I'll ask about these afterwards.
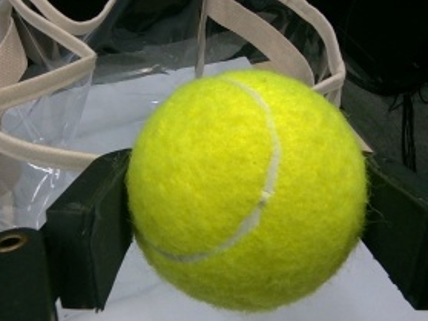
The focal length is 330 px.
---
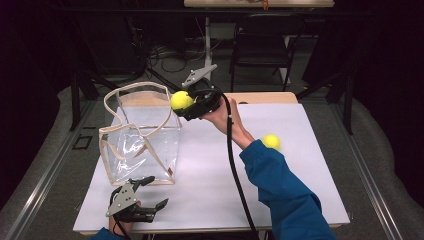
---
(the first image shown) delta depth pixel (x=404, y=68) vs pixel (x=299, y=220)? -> 1.405m
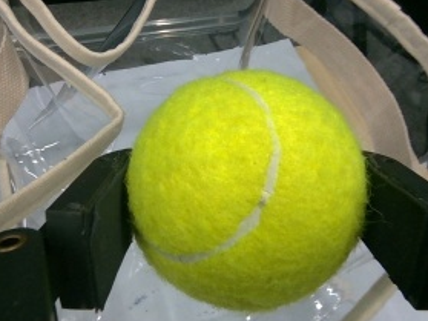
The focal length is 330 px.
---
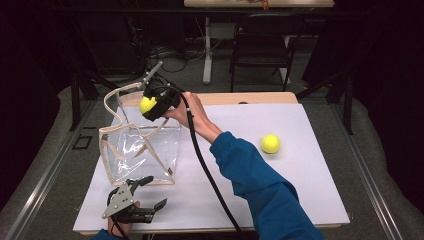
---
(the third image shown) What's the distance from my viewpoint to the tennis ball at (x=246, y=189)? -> 0.069m
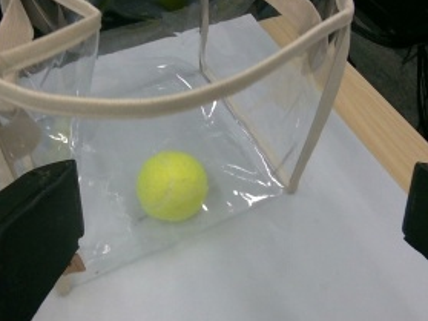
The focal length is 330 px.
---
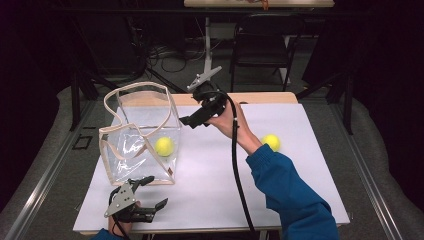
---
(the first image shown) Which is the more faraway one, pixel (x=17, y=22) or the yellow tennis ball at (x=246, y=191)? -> pixel (x=17, y=22)
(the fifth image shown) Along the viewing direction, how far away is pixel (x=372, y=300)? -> 0.310m
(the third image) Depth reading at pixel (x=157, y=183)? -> 0.076m
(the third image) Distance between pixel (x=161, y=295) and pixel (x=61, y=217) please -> 0.249m
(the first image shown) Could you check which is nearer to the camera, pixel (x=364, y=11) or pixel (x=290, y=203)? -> pixel (x=290, y=203)
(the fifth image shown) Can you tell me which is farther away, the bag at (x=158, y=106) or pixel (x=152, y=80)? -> pixel (x=152, y=80)
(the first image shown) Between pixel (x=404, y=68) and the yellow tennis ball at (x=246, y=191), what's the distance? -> 1.693m
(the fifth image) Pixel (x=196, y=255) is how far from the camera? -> 0.321m
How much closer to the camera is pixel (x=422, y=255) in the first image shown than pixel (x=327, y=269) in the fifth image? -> 0.253m
